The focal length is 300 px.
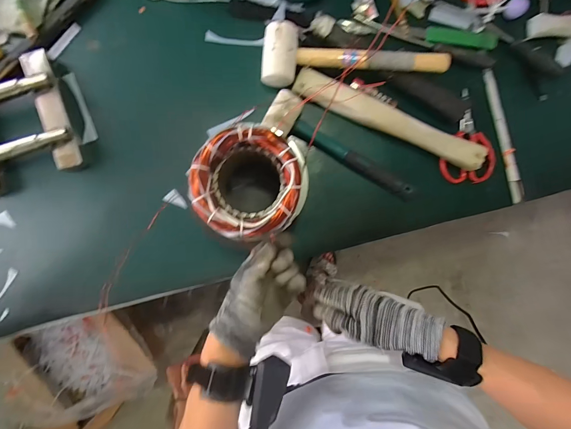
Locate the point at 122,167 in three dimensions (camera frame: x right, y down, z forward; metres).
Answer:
(-0.286, -0.083, 0.535)

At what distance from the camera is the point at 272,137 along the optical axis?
15.29 inches

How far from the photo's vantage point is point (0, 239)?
0.510 m

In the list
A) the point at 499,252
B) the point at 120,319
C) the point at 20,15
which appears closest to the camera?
the point at 20,15

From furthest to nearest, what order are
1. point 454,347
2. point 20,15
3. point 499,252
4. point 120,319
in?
point 499,252 > point 120,319 > point 20,15 > point 454,347

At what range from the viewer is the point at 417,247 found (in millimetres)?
1283

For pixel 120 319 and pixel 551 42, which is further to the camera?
pixel 120 319

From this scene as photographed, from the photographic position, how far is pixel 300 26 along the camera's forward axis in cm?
52.5

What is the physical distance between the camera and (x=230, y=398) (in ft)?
1.034

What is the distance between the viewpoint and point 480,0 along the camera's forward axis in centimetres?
52.9

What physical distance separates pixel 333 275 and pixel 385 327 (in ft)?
2.826

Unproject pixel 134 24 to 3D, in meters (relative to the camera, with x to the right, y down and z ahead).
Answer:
(-0.257, -0.323, 0.517)

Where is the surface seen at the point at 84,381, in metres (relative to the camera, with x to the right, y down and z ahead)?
(-0.640, 0.531, 0.967)

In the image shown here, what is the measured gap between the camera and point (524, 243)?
135.6 cm

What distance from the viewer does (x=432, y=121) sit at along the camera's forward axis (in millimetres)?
528

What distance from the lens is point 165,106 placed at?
0.544 metres

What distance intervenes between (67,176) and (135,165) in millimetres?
105

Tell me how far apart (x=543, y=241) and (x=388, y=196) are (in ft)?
4.195

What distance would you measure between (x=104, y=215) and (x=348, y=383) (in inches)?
18.30

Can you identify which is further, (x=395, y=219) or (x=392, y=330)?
(x=395, y=219)

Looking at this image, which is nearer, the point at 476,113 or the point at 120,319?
the point at 476,113

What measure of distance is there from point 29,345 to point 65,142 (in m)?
0.844

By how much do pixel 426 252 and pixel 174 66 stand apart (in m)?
1.170
